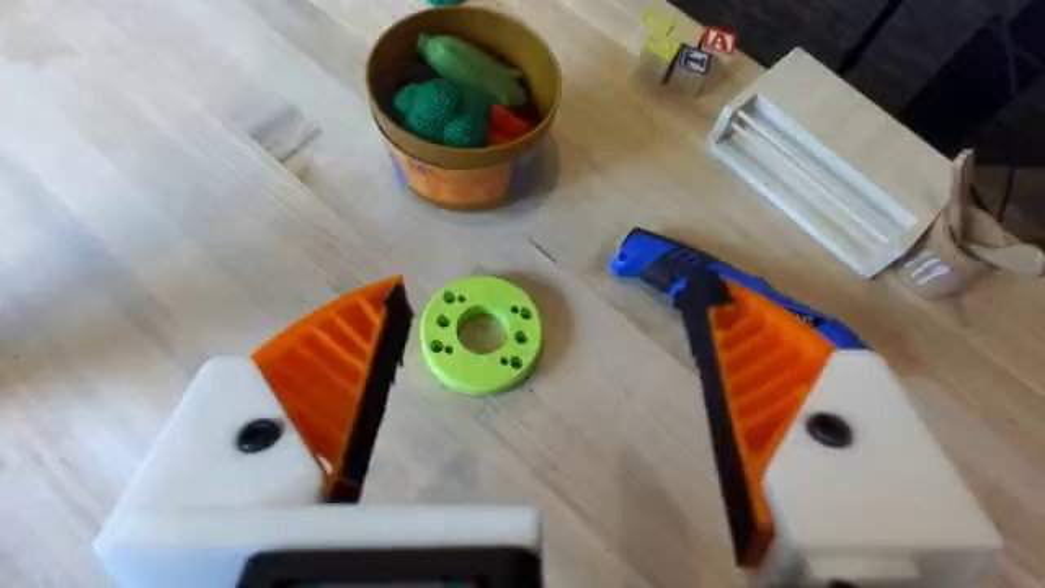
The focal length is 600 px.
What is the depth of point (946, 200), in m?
0.489
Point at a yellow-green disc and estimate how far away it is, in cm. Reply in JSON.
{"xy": [477, 374], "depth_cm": 41.7}
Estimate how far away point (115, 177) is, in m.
0.474
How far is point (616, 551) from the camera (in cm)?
39.5
